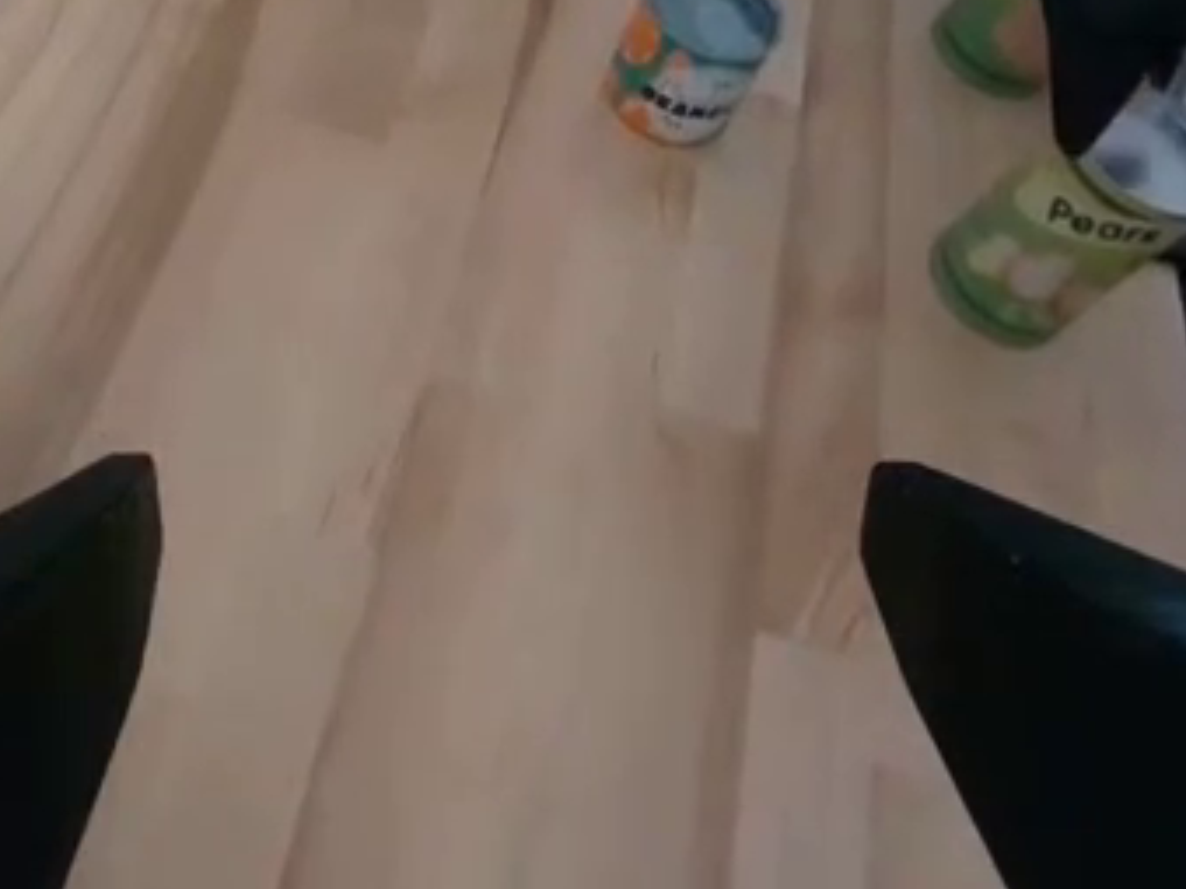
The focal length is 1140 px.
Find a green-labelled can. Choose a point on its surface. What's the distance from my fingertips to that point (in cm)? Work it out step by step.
Where the fingertips would meet: pixel (536, 524), depth ≈ 11.0 cm
Green-labelled can: pixel (1072, 222), depth ≈ 44.4 cm
Ahead = object depth − fingertip depth = 44.4 − 11.0 = 33.4 cm
Right of the fingertips ≈ 24.3 cm
Down from the fingertips ≈ -6.0 cm
Distance = √(ahead² + right² + down²) = √(33.4² + 24.3² + (-6.0)²) = 41.7 cm
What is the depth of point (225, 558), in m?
0.389
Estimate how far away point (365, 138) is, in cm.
49.6
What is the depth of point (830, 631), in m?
0.417
